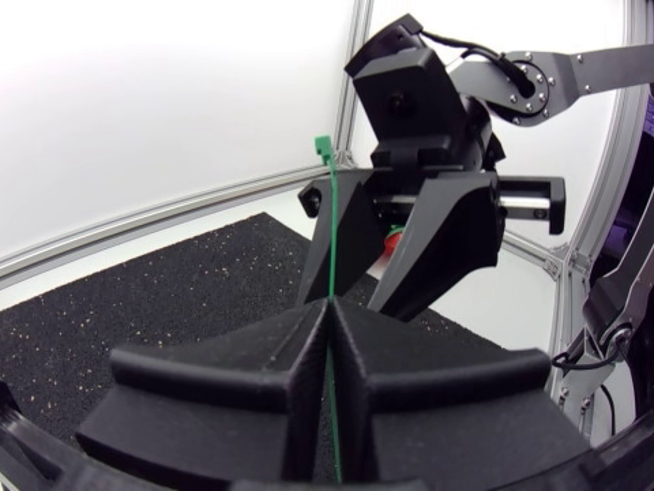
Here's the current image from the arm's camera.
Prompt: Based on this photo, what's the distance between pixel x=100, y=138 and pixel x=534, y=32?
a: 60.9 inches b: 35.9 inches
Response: b

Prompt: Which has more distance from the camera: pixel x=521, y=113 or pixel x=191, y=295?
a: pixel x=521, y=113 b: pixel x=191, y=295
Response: b

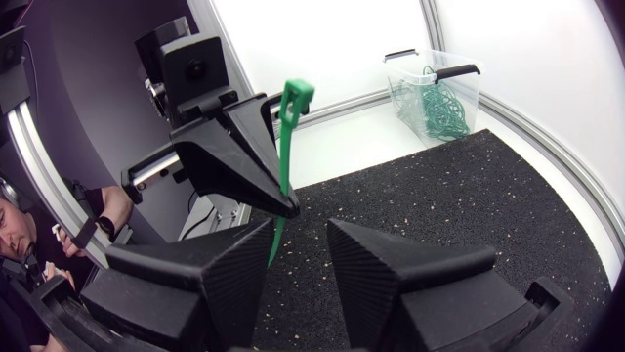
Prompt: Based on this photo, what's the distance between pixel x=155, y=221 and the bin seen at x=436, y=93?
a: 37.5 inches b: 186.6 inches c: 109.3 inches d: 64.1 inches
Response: d

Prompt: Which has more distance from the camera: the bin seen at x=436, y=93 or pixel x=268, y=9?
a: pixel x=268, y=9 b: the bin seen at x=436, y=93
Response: a

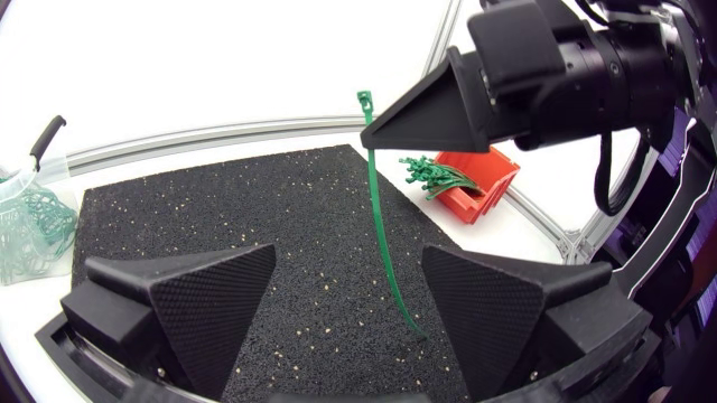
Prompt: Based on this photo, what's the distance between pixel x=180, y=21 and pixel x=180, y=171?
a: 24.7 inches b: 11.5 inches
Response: b

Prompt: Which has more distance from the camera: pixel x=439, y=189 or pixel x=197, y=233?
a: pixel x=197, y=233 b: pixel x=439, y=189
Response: b

